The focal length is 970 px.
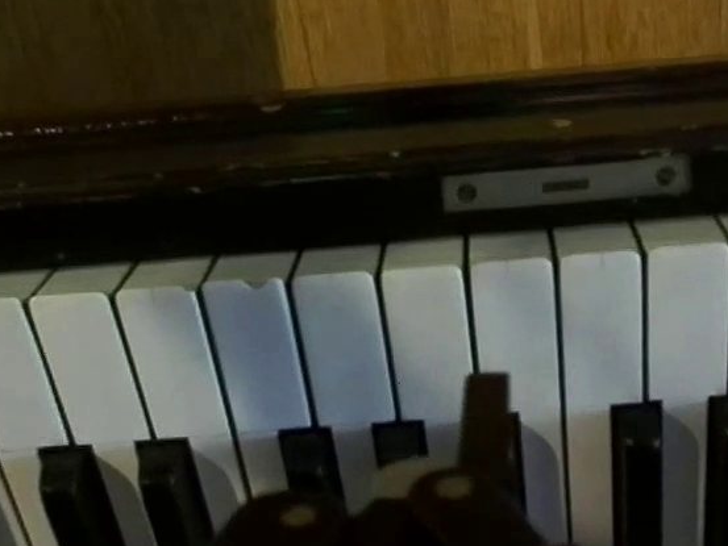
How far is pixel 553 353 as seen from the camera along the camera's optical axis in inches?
10.50

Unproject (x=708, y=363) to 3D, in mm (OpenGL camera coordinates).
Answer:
(98, -26, -263)

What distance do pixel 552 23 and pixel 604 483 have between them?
775 mm

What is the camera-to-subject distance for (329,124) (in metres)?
0.32

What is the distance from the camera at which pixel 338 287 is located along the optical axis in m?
0.27

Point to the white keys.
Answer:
(600, 309)

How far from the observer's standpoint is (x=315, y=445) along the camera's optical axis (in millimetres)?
284

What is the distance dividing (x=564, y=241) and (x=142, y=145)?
140 mm

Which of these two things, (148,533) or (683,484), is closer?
(683,484)

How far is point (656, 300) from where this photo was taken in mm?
257

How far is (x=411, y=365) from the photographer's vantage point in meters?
0.27

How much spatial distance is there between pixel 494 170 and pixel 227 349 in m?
0.09

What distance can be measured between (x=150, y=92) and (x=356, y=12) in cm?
23.4

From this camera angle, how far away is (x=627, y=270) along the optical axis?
9.98 inches

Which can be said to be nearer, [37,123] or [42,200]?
[42,200]

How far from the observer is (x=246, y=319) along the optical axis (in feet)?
0.89

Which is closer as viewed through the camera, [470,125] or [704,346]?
[704,346]

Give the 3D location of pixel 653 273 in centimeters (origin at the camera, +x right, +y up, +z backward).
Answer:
(7.8, 0.0, -25.4)
